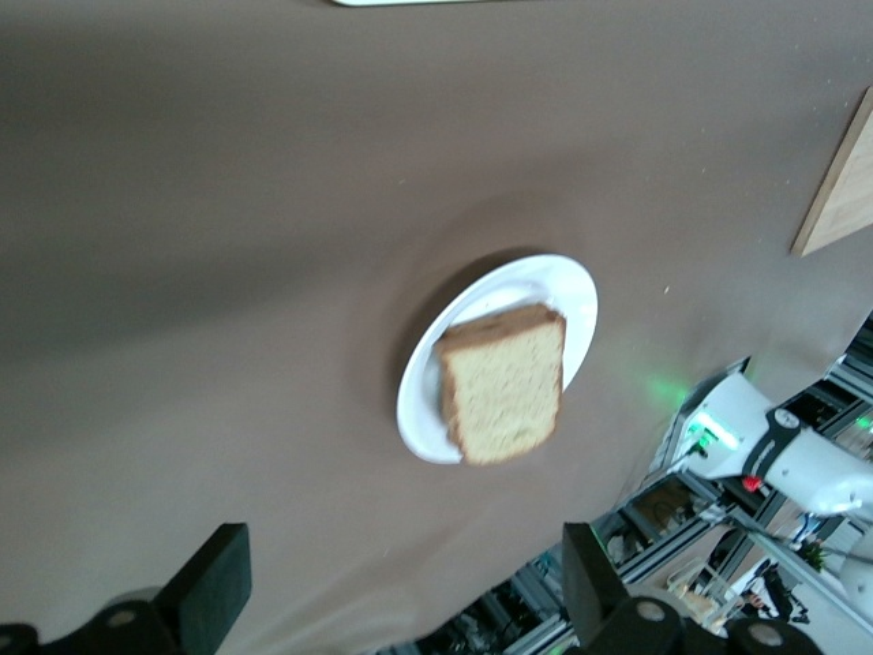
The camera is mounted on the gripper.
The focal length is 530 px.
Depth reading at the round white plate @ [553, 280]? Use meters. around 0.471 metres
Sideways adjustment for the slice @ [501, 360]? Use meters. 0.060 metres right
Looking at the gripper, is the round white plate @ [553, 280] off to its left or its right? right
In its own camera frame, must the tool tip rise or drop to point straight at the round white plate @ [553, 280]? up
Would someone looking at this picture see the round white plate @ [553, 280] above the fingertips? yes
